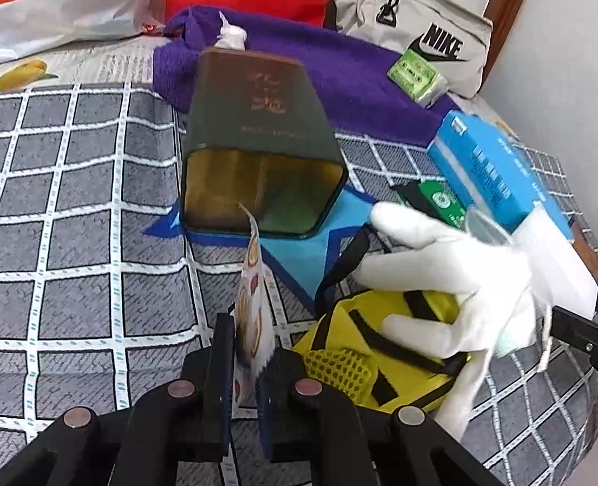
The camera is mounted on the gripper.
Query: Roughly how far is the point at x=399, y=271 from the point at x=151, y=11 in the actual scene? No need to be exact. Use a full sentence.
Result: The estimated distance from the point at x=151, y=11 to the point at x=399, y=271 is 45 centimeters.
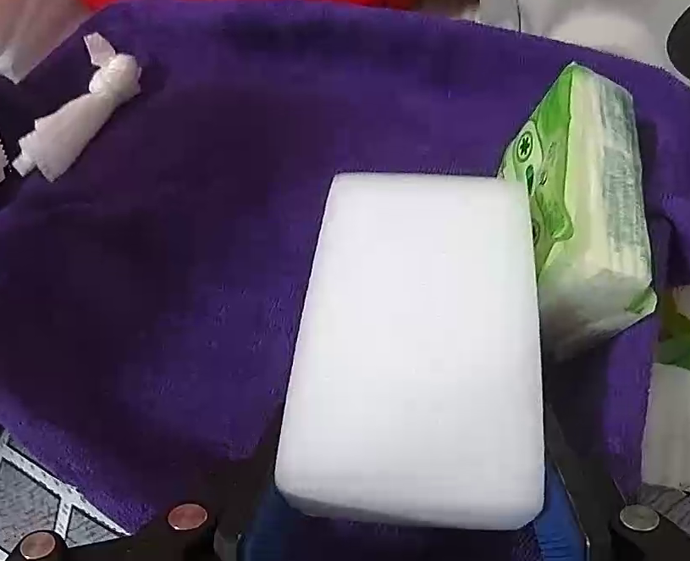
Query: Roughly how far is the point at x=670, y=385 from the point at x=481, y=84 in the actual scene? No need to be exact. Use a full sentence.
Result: The estimated distance from the point at x=481, y=84 to the point at x=670, y=385 is 13 centimeters.
